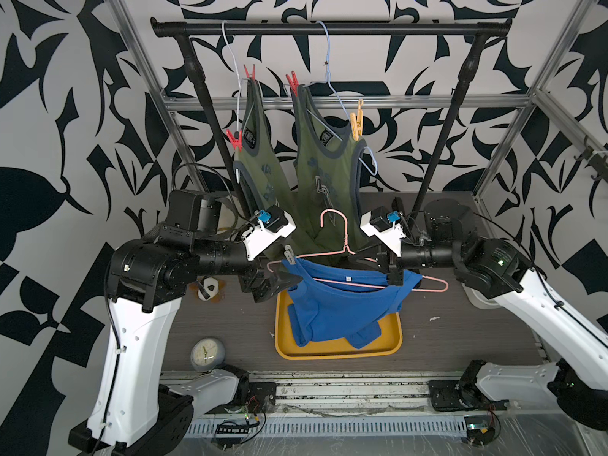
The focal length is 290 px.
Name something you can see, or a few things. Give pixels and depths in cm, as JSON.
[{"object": "small round clock", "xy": [207, 354], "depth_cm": 78.7}, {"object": "blue wire hanger", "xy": [368, 158], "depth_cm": 115.8}]
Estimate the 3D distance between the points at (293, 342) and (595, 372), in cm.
66.5
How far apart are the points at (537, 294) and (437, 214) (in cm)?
17.9
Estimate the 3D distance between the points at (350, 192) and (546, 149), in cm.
66.5
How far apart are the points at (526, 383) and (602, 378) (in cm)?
16.4
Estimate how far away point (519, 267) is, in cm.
43.1
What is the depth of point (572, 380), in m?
0.46
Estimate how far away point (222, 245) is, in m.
0.45
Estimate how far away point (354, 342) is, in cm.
83.1
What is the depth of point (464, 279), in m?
0.45
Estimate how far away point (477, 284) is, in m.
0.43
